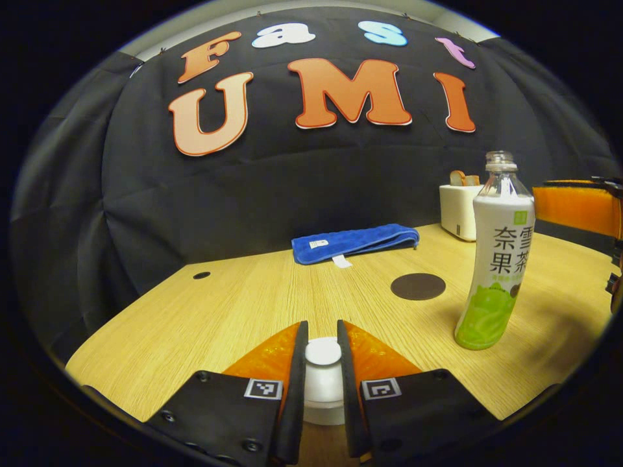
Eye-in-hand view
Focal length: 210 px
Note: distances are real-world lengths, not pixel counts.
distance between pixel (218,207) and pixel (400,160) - 0.602 m.
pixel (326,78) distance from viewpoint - 0.462 m.
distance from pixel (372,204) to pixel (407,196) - 0.123 m.
